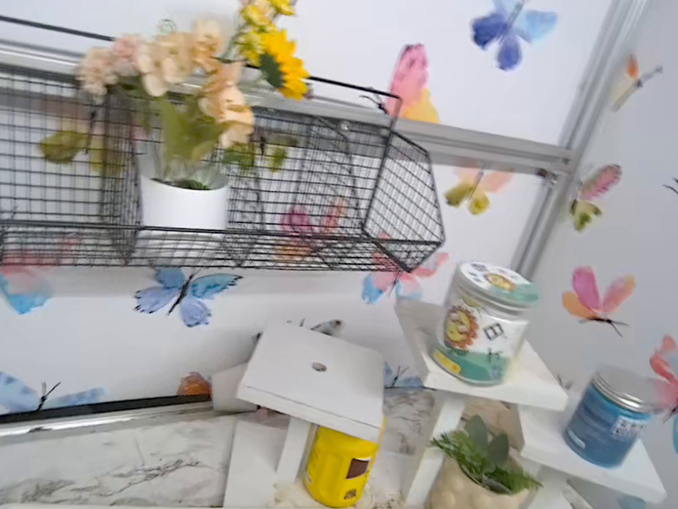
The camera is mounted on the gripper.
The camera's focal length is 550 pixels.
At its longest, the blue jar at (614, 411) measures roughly 96 mm.
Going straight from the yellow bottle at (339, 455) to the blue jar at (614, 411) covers 284 mm.
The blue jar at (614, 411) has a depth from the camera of 565 mm.
